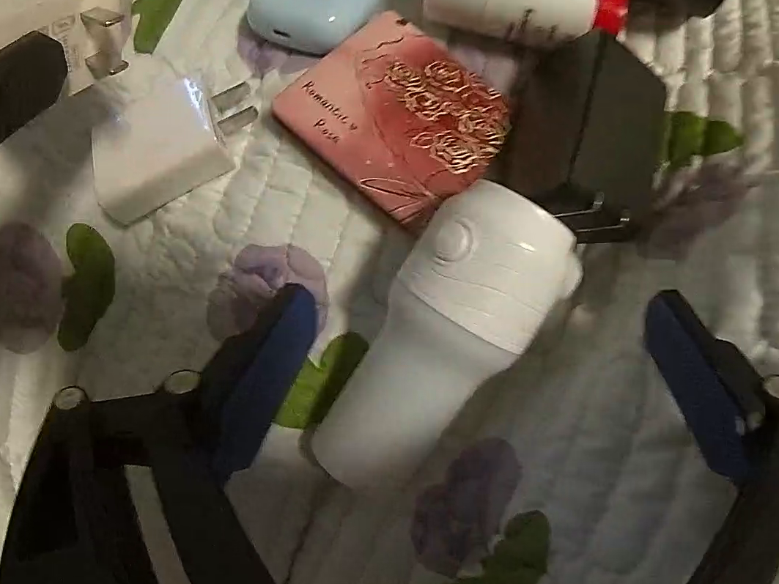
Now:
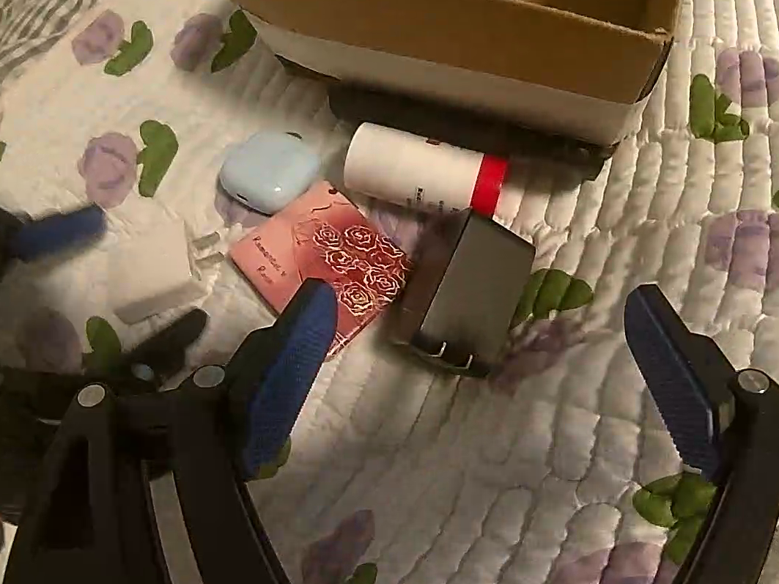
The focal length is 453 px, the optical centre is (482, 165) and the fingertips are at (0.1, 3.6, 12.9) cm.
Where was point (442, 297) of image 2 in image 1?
[590, 130]
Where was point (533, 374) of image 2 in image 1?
[708, 227]
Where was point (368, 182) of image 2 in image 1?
[458, 3]
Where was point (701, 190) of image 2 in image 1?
out of view
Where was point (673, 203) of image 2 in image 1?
out of view
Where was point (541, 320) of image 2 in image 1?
[684, 168]
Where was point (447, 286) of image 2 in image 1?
[594, 116]
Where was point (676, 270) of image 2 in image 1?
out of view
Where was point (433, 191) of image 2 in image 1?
[544, 13]
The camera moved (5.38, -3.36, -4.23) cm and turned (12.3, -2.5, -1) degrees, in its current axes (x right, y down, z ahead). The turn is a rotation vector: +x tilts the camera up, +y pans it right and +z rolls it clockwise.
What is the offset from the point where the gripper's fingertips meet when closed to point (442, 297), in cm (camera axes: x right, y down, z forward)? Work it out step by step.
Match in image 1: (590, 130)
Lens distortion: small
Corrected for the turn = (590, 130) rotated by (-12.3, 2.5, 1) degrees = (612, 230)
Shift in x = 612 − 442 = 170 px
Pixels from centre = 612 − 482 = 130 px
Depth = (focal length × move right − pixels from centre × move ahead) / shift = (453 × 5.38 − 130 × (-4.23)) / 170 = (2437.14 − (-549.9)) / 170 = 2987.04 / 170 = 17.6 cm
Right of the camera ≈ -1.6 cm
Down from the camera ≈ 5.3 cm
Offset = (right, down, depth) − fingertips = (-1.6, 5.3, 17.6) − (0.1, 3.6, 12.9) = (-1.7, 1.7, 4.7) cm
Would closing now pinch that exact spot? no
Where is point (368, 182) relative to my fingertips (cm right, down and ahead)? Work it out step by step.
Match in image 1: (458, 3)
Lens distortion: small
Corrected for the turn = (458, 3) rotated by (-12.3, 2.5, 1) degrees = (480, 106)
Shift in x = 480 − 368 = 112 px
Pixels from centre = 480 − 482 = -2 px
Depth = (focal length × move right − pixels from centre × move ahead) / shift = (453 × 5.38 − (-2) × (-4.23)) / 112 = (2437.14 − 8.46) / 112 = 2428.68 / 112 = 21.7 cm
Right of the camera = (x − centre x) × depth / focal length = (368 − 482) × 21.7 / 453 = -5.5 cm
Down from the camera = (y − centre y) × depth / focal length = (182 − 165) × 21.7 / 453 = 0.8 cm
Offset = (right, down, depth) − fingertips = (-5.5, 0.8, 21.7) − (0.1, 3.6, 12.9) = (-5.6, -2.8, 8.8) cm
Would closing now pinch that exact spot? no
